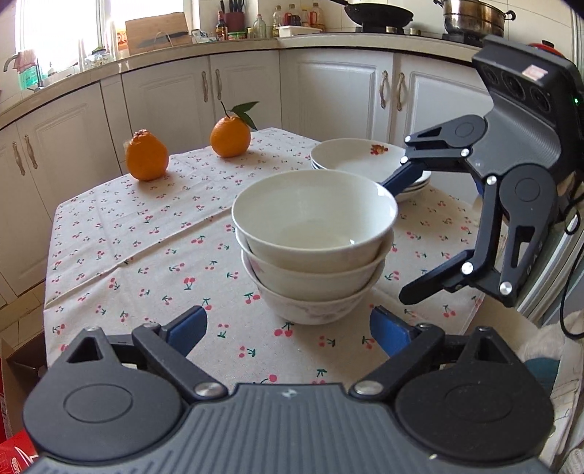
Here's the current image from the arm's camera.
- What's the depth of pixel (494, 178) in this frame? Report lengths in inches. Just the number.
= 5.3
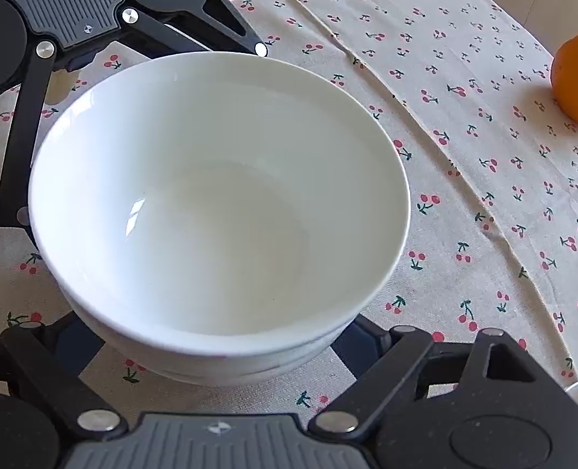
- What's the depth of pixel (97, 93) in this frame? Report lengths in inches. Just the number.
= 4.4
